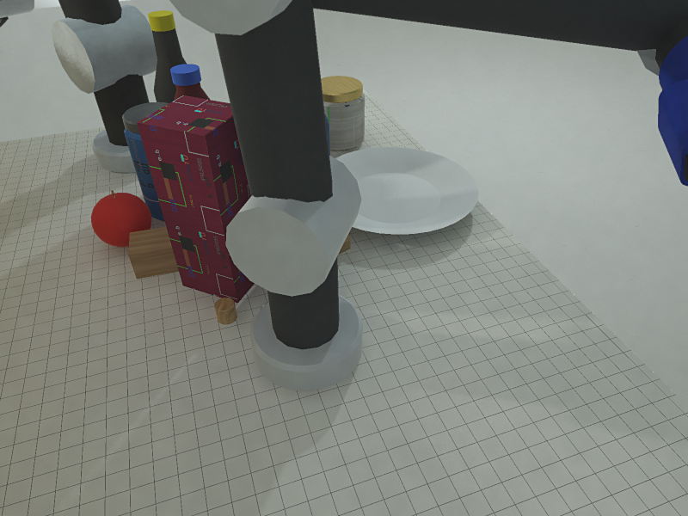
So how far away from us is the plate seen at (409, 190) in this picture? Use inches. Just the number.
29
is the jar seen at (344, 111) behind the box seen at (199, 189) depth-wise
Yes
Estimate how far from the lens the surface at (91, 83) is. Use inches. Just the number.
28
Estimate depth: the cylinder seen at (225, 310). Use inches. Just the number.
21
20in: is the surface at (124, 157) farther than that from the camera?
Yes
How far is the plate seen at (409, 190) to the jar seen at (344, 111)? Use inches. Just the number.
7
